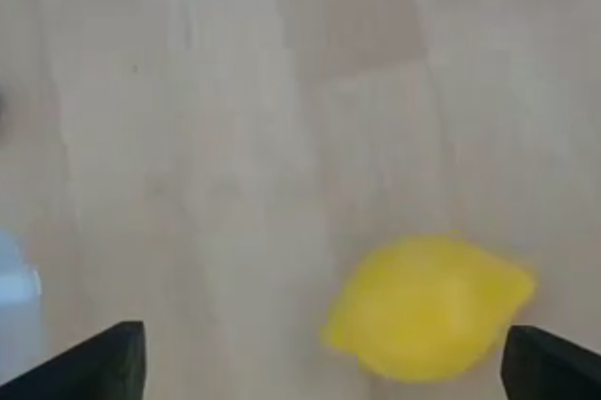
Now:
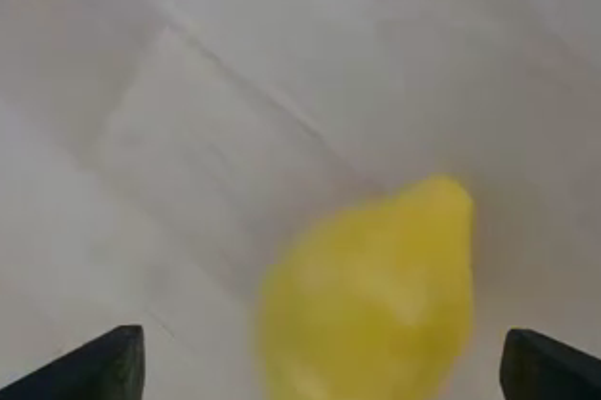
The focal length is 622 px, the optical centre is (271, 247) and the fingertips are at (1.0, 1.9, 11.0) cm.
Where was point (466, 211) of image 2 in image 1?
[527, 293]
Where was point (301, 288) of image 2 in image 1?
[390, 273]
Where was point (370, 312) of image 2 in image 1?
[437, 309]
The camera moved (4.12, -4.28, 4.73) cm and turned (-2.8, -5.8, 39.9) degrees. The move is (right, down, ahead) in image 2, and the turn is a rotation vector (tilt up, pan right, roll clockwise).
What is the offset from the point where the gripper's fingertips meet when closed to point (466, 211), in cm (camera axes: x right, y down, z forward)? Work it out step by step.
In image 1: (527, 293)
Lens distortion: small
Corrected for the turn = (527, 293) rotated by (2.8, 5.8, -39.9) degrees = (558, 61)
Disparity in y = 61 - 211 = -150 px
Pixels from centre = 61 - 247 = -186 px
Depth = (focal length * move down - pixels from centre * move ahead) / disparity = (622 * (-4.28) - (-186) * 4.73) / (-150) = (-2662.16 - (-879.78)) / (-150) = -1782.38 / (-150) = 11.9 cm
Right of the camera = (x - centre x) * depth / focal length = (466 - 271) * 11.9 / 622 = 3.7 cm
Down from the camera = (y - centre y) * depth / focal length = (211 - 247) * 11.9 / 622 = -0.7 cm
Offset = (right, down, depth) - fingertips = (3.7, -0.7, 11.9) - (1.0, 1.9, 11.0) = (2.7, -2.6, 0.9) cm
Between the fingers? no
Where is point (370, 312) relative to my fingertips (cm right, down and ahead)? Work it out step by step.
In image 1: (437, 309)
Lens distortion: small
Corrected for the turn = (437, 309) rotated by (2.8, 5.8, -39.9) degrees = (493, 136)
Disparity in y = 136 - 312 = -176 px
Pixels from centre = 136 - 247 = -111 px
Depth = (focal length * move down - pixels from centre * move ahead) / disparity = (622 * (-4.28) - (-111) * 4.73) / (-176) = (-2662.16 - (-525.03)) / (-176) = -2137.13 / (-176) = 12.1 cm
Right of the camera = (x - centre x) * depth / focal length = (370 - 271) * 12.1 / 622 = 1.9 cm
Down from the camera = (y - centre y) * depth / focal length = (312 - 247) * 12.1 / 622 = 1.3 cm
Offset = (right, down, depth) - fingertips = (1.9, 1.3, 12.1) - (1.0, 1.9, 11.0) = (0.9, -0.6, 1.1) cm
Between the fingers? maybe
